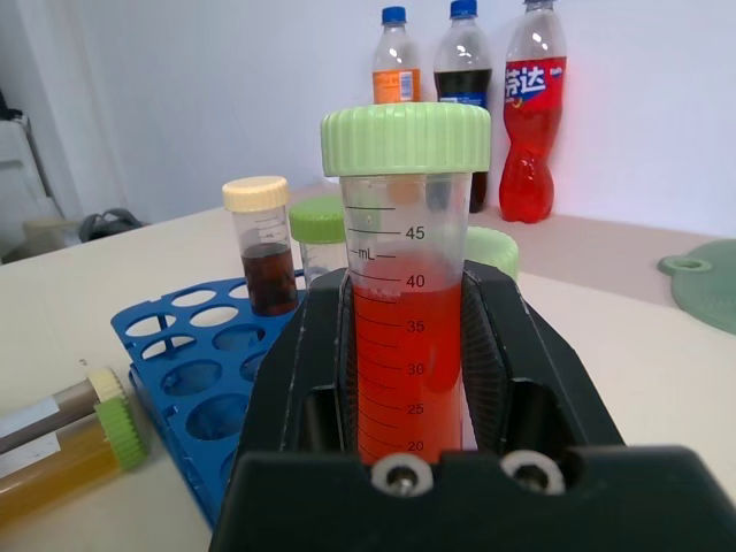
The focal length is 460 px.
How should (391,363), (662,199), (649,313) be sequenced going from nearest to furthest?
1. (391,363)
2. (649,313)
3. (662,199)

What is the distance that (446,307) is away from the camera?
92mm

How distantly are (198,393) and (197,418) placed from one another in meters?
0.013

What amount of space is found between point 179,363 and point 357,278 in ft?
0.514

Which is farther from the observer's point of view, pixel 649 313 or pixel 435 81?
pixel 435 81

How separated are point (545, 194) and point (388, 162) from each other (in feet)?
1.640

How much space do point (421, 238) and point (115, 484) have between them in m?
0.205

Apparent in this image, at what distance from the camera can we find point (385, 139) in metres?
0.077

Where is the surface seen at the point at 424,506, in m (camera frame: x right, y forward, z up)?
(0.007, 0.053, -0.027)

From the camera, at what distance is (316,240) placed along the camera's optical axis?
183 millimetres

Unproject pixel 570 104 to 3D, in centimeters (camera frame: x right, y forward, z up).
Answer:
(23.2, 50.0, 19.2)

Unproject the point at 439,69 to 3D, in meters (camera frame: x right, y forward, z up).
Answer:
(0.094, 0.548, 0.251)

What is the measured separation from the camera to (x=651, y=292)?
0.356 m

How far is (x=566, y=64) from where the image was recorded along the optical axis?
47.9 centimetres

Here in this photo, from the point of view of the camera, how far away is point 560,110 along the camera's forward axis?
1.619ft

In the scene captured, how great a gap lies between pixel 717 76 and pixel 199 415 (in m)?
0.511

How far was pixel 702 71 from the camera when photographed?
415 millimetres

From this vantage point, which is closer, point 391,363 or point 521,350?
point 521,350

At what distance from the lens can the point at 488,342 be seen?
2.94 inches

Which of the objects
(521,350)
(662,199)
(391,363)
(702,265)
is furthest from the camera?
(662,199)

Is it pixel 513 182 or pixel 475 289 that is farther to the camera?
pixel 513 182

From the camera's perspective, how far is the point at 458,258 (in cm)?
9.2

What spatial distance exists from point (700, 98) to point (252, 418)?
1.721 feet
